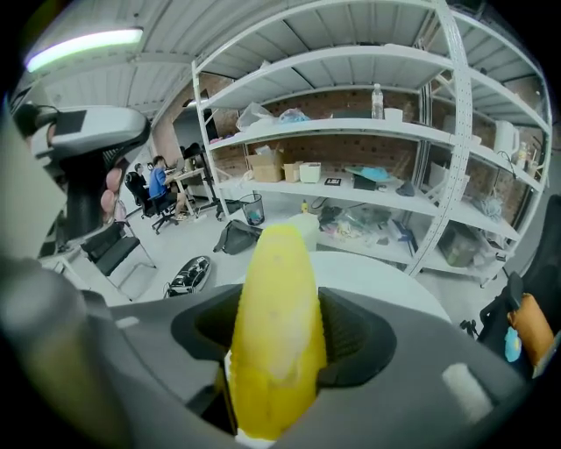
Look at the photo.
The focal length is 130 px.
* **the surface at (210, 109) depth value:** 107.0 centimeters.
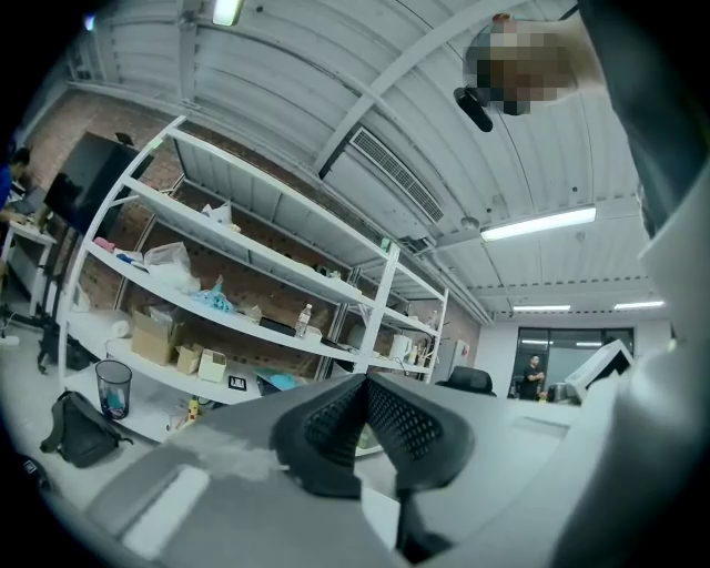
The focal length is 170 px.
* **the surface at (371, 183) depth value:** 141.6 centimeters.
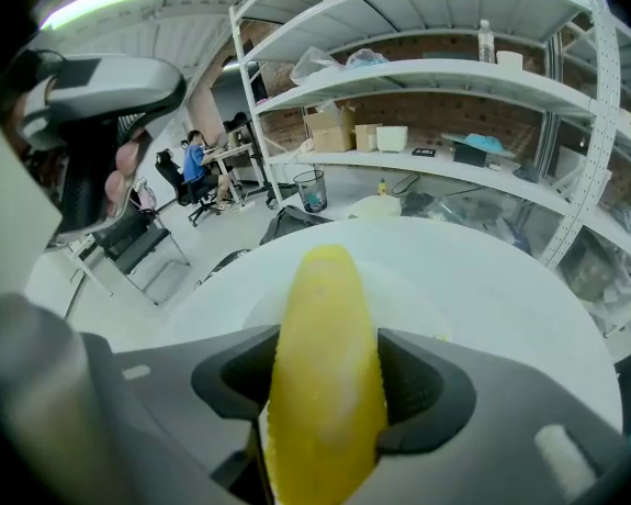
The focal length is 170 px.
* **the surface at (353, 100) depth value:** 100.7 centimeters.
